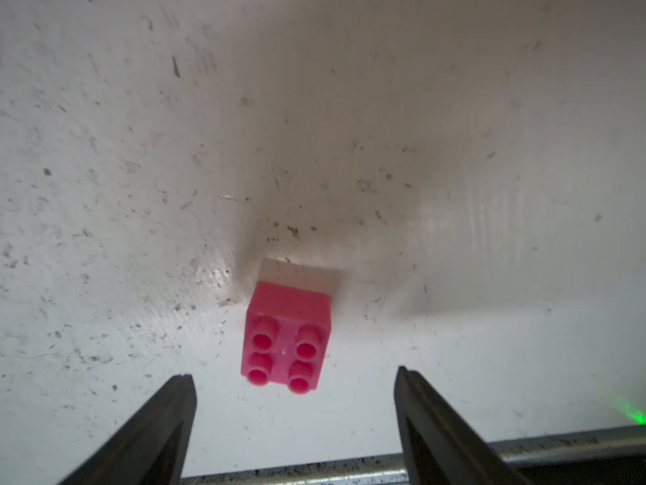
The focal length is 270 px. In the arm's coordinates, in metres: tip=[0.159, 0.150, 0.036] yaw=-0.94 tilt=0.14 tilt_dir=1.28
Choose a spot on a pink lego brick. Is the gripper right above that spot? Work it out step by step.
Pink lego brick: pixel (285, 340)
Where the gripper would land: (294, 368)
Gap right in the image ≈ -0.004 m
Gap up in the image ≈ 0.010 m
Image right, in the arm's axes = (cos(yaw), sin(yaw)) = (cos(-0.94), sin(-0.94)) = (0.590, -0.808)
Image up, in the arm's axes = (-sin(yaw), cos(yaw)) = (0.808, 0.590)
Move = gap right × image right + gap up × image up = -0.004 × (0.590, -0.808) + 0.010 × (0.808, 0.590) = (0.006, 0.009) m
Target = tip + move = (0.159, 0.150) + (0.006, 0.009) = (0.165, 0.159) m
Length of the move = √(0.006² + 0.009²) = 0.011 m
Lined up (within 0.02 m)? 0.011 < 0.02, so yes
